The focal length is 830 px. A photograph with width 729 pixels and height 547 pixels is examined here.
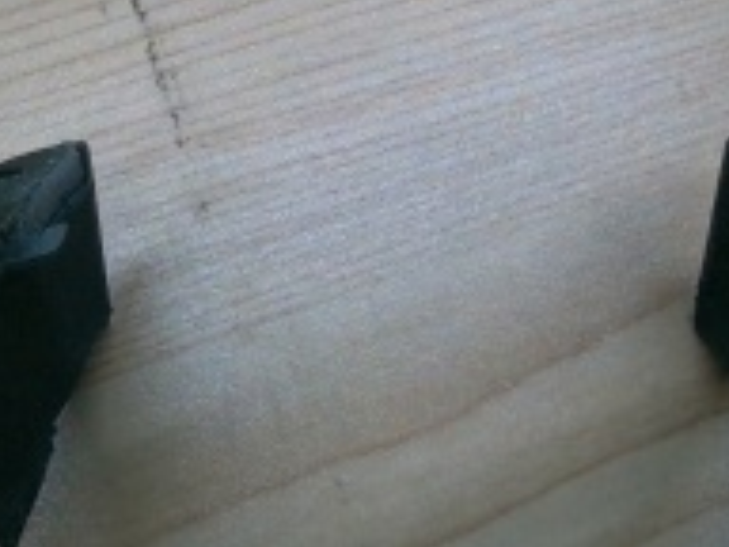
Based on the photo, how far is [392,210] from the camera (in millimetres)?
113

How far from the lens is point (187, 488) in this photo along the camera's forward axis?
9.9 cm

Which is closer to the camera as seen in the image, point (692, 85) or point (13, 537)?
point (13, 537)

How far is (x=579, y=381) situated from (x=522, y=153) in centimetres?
3.3

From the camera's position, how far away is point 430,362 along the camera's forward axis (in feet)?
0.346

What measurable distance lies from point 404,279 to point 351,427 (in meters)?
0.021

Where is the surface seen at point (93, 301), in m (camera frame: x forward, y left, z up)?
(0.097, 0.032, -0.003)

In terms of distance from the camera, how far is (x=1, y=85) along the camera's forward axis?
0.388 ft

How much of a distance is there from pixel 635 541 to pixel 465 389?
2.6 cm

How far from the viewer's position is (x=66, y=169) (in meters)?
0.086

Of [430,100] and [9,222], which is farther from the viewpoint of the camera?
[430,100]

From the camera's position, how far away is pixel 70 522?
9.8cm

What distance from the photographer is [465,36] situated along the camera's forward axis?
0.406 feet

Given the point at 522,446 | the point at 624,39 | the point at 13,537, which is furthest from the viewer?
the point at 624,39

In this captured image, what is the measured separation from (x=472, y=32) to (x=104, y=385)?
0.241ft

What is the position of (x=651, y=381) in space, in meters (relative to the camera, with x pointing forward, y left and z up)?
(0.105, -0.036, -0.013)

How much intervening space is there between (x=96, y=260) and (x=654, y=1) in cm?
9.2

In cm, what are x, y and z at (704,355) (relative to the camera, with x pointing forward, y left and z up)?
(10.7, -4.3, -1.0)

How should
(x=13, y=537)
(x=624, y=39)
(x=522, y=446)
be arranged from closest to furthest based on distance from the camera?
1. (x=13, y=537)
2. (x=522, y=446)
3. (x=624, y=39)

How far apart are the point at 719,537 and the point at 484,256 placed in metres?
0.043

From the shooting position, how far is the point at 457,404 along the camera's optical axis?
0.340ft

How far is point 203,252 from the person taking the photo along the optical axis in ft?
0.361

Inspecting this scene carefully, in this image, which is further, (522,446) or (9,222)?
(522,446)
